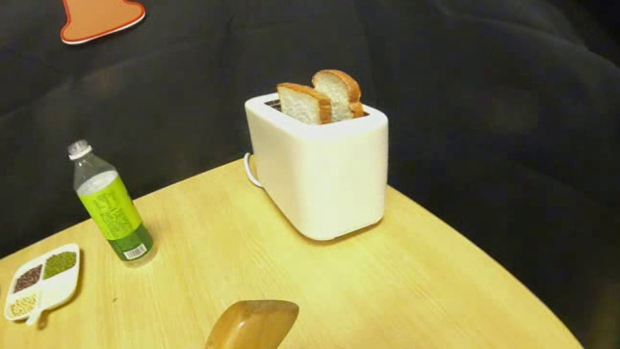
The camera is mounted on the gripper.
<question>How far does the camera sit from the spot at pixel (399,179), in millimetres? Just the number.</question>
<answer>781</answer>
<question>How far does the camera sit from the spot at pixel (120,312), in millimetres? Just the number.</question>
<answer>288</answer>
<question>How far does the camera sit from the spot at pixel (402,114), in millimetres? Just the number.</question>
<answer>701</answer>
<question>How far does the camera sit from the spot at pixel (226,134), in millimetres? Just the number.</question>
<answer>648</answer>
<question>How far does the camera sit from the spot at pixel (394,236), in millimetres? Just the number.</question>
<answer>379</answer>
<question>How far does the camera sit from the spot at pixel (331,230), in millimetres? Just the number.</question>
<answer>362</answer>
